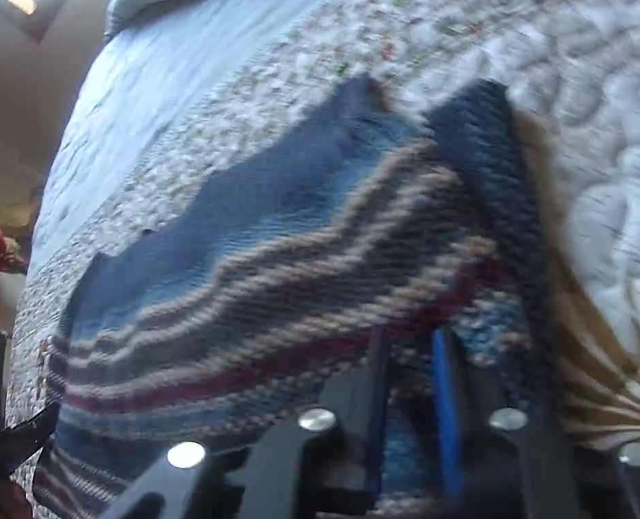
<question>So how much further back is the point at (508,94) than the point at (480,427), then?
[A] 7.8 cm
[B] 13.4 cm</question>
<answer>[A]</answer>
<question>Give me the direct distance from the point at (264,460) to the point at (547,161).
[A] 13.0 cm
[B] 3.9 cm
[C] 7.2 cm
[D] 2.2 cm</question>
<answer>[A]</answer>
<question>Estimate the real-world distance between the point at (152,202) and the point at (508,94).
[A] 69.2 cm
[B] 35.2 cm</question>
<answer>[B]</answer>
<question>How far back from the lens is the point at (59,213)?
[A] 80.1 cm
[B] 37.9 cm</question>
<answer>[A]</answer>
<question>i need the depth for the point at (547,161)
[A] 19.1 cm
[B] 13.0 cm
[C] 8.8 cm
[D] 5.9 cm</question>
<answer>[B]</answer>
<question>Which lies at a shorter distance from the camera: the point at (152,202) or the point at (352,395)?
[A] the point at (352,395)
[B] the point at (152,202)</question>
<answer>[A]</answer>
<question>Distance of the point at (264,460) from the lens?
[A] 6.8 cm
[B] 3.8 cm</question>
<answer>[A]</answer>
